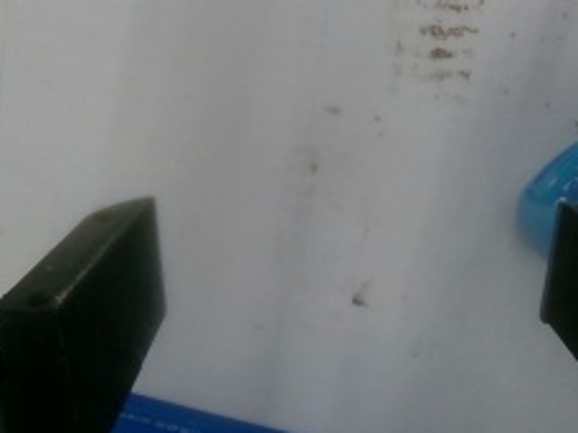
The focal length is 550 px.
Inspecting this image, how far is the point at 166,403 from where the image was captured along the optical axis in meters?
0.318

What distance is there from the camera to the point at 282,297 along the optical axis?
0.992 feet

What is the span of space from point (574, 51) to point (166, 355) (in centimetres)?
27.0

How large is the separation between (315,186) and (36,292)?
8.96 inches

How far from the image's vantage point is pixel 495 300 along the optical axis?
0.285 meters

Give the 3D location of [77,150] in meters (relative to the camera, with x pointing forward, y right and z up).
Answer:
(0.310, -0.119, 0.037)

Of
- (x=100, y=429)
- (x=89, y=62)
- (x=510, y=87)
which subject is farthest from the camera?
(x=89, y=62)

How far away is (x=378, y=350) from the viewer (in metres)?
0.298

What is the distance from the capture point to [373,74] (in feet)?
0.921

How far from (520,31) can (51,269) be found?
260 mm

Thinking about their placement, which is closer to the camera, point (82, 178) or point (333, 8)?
point (333, 8)

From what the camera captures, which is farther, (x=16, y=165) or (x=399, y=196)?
(x=16, y=165)

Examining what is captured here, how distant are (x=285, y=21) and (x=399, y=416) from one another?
221 millimetres

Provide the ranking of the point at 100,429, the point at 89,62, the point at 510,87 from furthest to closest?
1. the point at 89,62
2. the point at 510,87
3. the point at 100,429

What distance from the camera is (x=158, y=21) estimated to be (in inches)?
11.59

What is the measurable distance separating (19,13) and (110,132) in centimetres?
8.4

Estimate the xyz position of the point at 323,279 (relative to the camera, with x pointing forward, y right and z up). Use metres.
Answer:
(0.298, 0.019, -0.034)

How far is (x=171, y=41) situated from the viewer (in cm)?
29.5

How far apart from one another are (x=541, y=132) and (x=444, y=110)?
1.93 inches

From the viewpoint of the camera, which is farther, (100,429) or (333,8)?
(333,8)

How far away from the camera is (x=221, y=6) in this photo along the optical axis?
28.8 cm

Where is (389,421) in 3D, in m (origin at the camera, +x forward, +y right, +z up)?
(0.302, 0.055, -0.113)

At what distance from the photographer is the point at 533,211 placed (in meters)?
0.255
